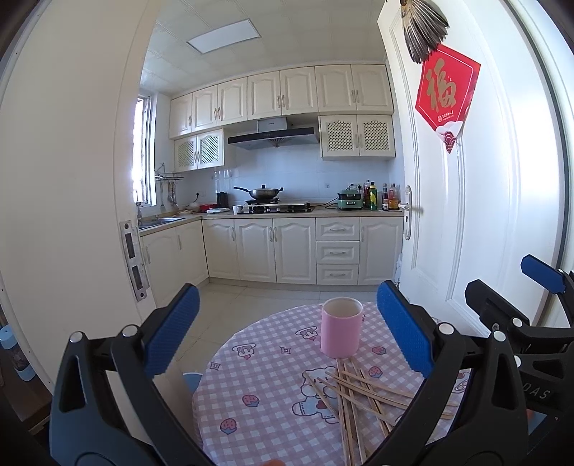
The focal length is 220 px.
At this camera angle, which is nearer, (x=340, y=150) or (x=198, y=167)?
(x=340, y=150)

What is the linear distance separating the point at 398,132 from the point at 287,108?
3.666 feet

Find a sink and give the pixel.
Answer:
(161, 220)

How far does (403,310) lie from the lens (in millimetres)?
82

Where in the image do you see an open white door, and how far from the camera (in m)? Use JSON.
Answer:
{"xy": [465, 215], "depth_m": 0.510}

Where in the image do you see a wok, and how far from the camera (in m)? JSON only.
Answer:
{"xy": [263, 193], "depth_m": 2.280}

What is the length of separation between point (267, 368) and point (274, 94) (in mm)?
2300

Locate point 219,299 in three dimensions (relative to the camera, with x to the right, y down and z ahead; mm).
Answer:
(-671, 754, 1964)

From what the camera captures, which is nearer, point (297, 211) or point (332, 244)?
point (332, 244)

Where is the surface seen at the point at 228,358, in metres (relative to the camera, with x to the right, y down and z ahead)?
(-0.125, 0.286, 0.384)

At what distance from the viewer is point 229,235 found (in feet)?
7.225

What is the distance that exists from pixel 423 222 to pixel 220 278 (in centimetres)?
212.6

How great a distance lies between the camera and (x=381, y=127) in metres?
1.955

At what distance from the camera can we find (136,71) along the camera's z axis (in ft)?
0.859

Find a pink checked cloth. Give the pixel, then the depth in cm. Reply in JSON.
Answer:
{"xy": [258, 361], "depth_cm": 37.9}

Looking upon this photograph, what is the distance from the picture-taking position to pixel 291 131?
6.546 ft

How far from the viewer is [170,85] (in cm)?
196.2

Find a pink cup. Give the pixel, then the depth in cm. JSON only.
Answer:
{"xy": [341, 328], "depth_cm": 36.3}

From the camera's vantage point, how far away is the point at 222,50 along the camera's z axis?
1.508 m

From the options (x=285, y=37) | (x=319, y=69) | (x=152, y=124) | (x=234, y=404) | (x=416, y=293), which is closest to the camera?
(x=234, y=404)

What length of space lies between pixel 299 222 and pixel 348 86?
1452mm

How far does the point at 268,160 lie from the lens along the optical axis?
2535 mm
